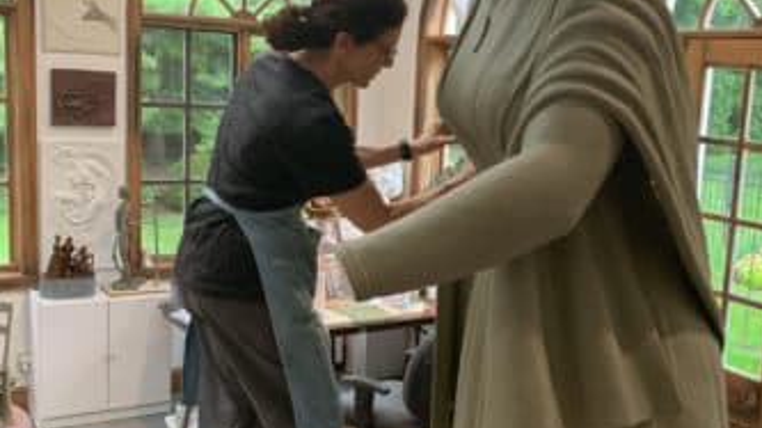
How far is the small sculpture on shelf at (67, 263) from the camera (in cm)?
427.3
